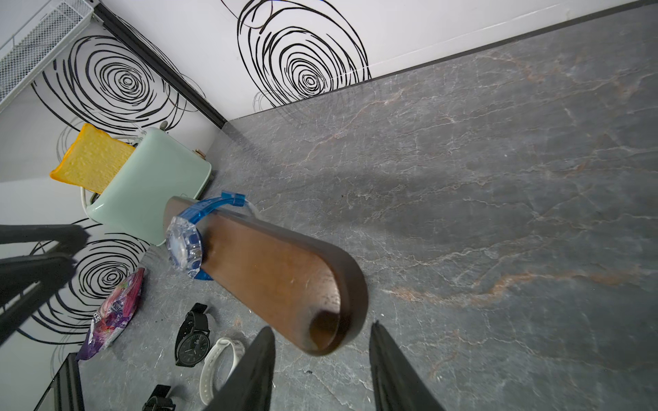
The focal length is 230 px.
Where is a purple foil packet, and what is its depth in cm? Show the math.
Position in the image: (113, 315)
Edges: (100, 306), (125, 326)
Size in the image = sqrt((125 - 100)^2 + (326 - 306)^2) = 32 px
Real size ≈ 7.0 cm
Depth = focal length * real size / size in the image = 230 * 7.0 / 32 = 50.3 cm
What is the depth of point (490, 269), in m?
0.20
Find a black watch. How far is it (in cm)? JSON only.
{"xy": [193, 343], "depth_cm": 32.2}
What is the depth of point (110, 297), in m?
0.51
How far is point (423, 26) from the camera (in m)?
0.36
